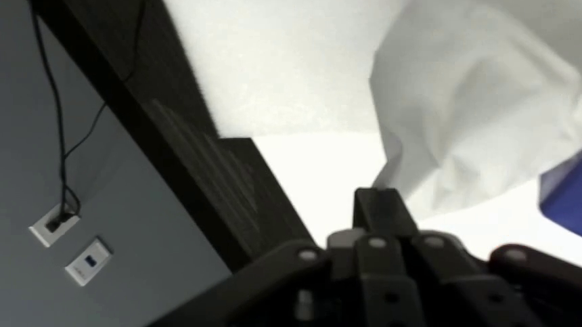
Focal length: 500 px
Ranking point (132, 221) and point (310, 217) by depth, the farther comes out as point (132, 221).
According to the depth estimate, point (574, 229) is 26 cm from the camera.
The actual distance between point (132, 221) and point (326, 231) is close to 118 cm.
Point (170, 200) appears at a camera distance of 160 cm.
